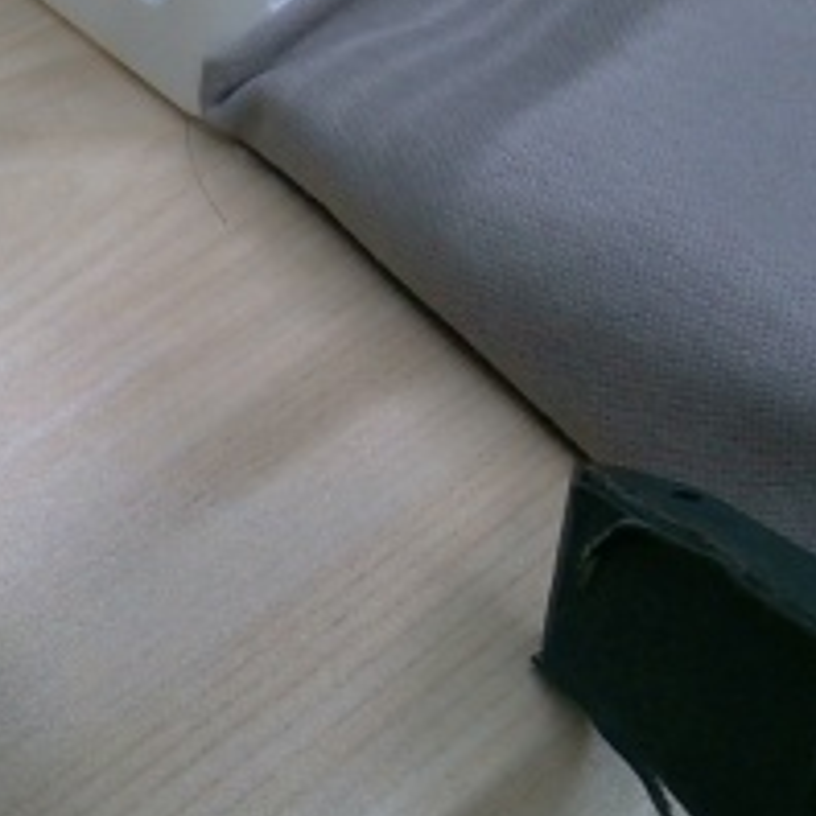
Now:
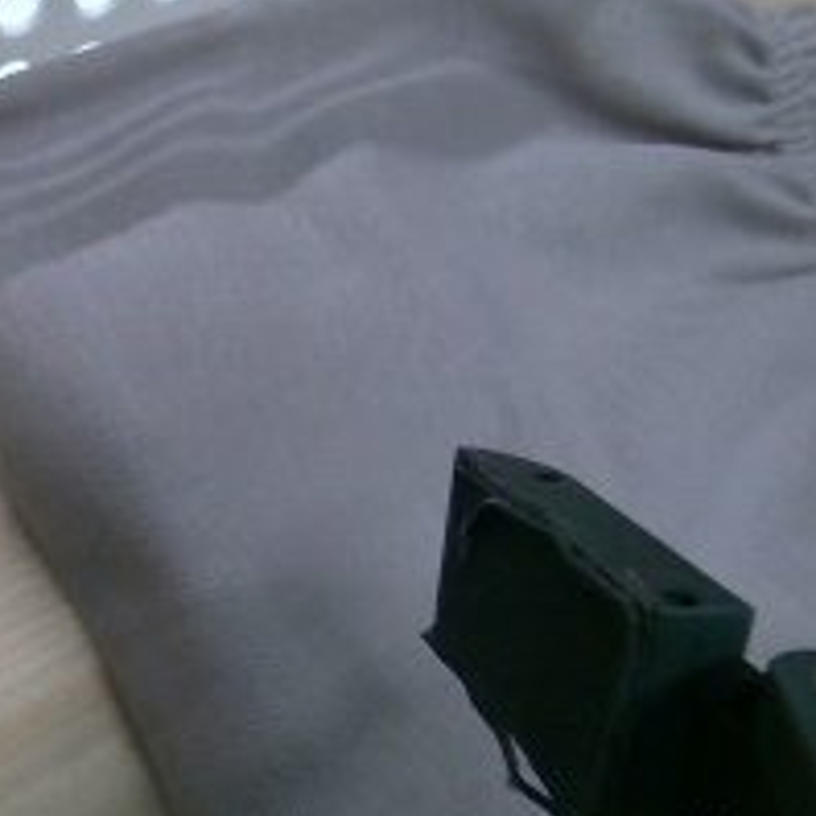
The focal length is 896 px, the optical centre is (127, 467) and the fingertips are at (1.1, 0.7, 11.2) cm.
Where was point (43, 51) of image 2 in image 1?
out of view
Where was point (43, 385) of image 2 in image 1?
[608, 241]
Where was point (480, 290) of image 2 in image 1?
out of view
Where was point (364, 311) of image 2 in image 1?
out of view
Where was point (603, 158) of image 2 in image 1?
out of view
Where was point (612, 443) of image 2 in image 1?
out of view
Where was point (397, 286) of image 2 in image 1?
out of view
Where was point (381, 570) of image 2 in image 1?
out of view
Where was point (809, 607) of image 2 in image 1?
out of view
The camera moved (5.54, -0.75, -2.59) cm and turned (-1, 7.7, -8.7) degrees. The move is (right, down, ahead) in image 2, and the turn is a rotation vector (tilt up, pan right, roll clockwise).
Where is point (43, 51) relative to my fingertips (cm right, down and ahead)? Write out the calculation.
In image 1: out of view, so can't triangulate
Depth by eye: about 15.3 cm
Right of the camera = (x - centre x) * depth / focal length = (43 - 127) * 15.3 / 896 = -1.4 cm
Down from the camera = (y - centre y) * depth / focal length = (51 - 467) * 15.3 / 896 = -7.1 cm
Offset = (right, down, depth) - fingertips = (-1.4, -7.1, 15.3) - (1.1, 0.7, 11.2) = (-2.5, -7.8, 4.1) cm
Between the fingers? no
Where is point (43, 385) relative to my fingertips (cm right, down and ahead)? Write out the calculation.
In image 1: (608, 241)
Lens distortion: small
Corrected for the turn = (608, 241) rotated by (1, -7.7, 8.7) degrees = (492, 301)
Disparity in x = 492 - 43 = 449 px
Pixels from centre = 492 - 127 = 365 px
Depth = (focal length * move right - pixels from centre * move ahead) / disparity = (896 * 5.54 - 365 * (-2.59)) / 449 = (4963.84 - (-945.35)) / 449 = 5909.19 / 449 = 13.2 cm
Right of the camera = (x - centre x) * depth / focal length = (43 - 127) * 13.2 / 896 = -1.2 cm
Down from the camera = (y - centre y) * depth / focal length = (385 - 467) * 13.2 / 896 = -1.2 cm
Offset = (right, down, depth) - fingertips = (-1.2, -1.2, 13.2) - (1.1, 0.7, 11.2) = (-2.3, -1.9, 2.0) cm
Between the fingers? no
